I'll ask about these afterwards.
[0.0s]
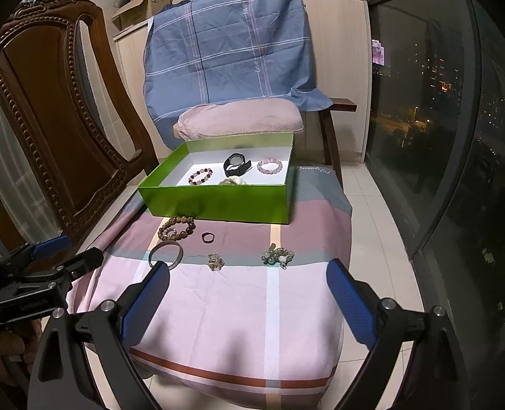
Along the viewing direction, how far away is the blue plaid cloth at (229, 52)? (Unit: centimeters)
84.8 cm
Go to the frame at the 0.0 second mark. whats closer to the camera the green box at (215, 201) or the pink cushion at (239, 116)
the green box
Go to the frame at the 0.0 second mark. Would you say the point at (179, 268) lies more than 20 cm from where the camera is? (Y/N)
Y
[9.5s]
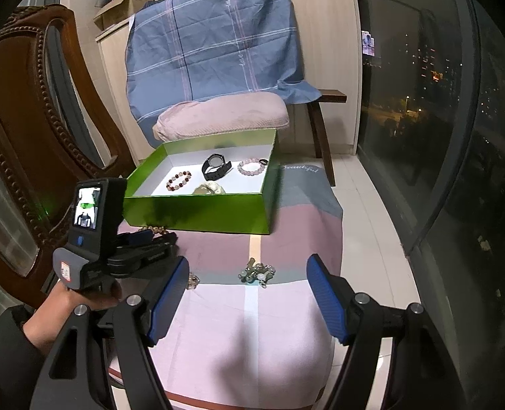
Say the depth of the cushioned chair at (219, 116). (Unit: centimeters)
48.7 cm
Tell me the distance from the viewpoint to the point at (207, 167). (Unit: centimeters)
41.7 cm
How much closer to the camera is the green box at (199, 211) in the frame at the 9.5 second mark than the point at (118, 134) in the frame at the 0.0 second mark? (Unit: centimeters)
81.1 cm
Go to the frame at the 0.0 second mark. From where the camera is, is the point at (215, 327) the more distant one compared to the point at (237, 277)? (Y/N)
N
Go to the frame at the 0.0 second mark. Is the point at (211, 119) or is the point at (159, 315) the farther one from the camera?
the point at (211, 119)
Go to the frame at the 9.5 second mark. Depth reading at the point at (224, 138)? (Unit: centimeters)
40.6 cm
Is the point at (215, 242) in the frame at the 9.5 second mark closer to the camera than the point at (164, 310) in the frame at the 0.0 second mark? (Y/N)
N
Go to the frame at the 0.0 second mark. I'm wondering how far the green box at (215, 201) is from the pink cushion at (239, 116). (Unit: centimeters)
34.2 cm
